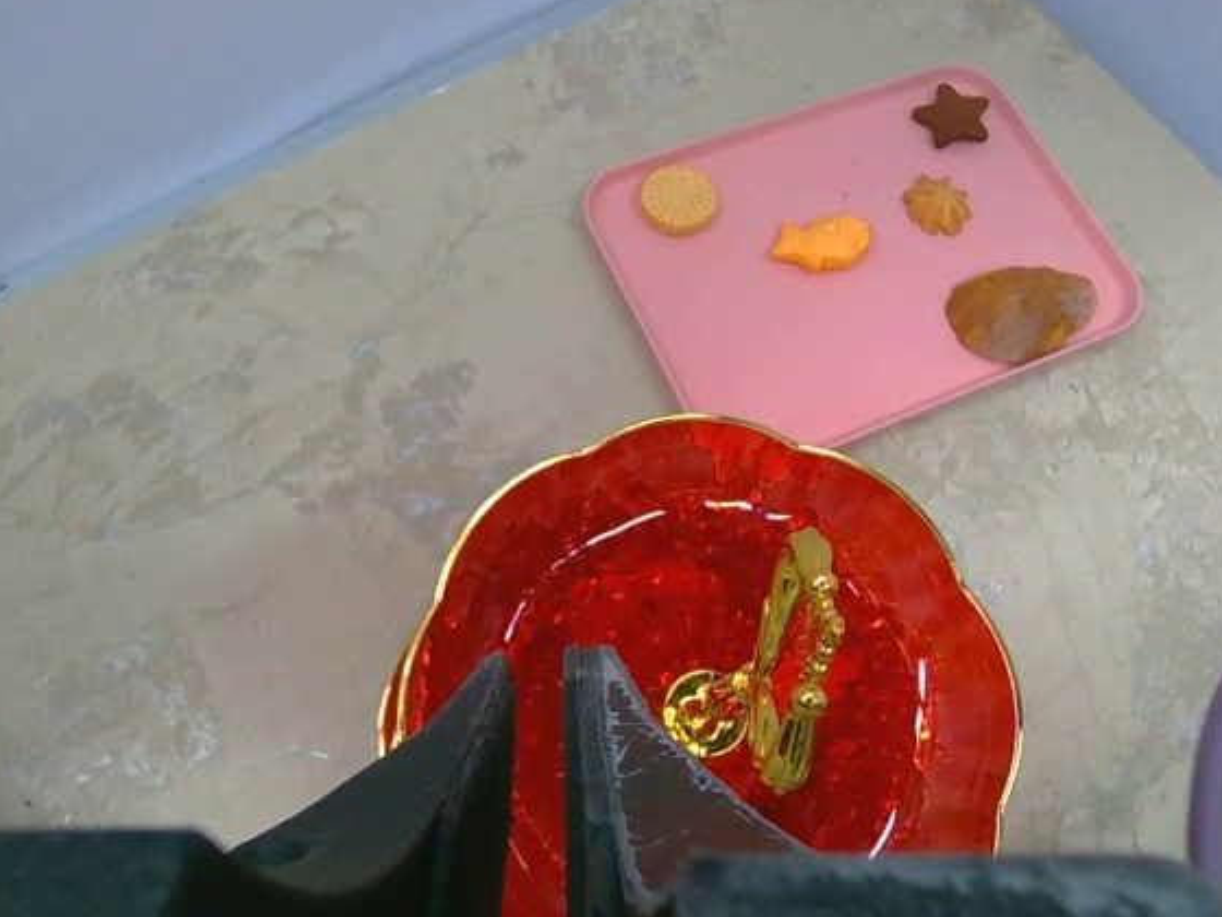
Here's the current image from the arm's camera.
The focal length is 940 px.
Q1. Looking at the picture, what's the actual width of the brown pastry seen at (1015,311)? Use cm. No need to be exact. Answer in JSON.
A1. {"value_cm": 6}

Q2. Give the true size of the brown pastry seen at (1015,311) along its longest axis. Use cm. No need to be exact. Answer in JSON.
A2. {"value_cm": 9}

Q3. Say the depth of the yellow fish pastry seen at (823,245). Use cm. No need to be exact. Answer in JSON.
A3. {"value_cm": 57}

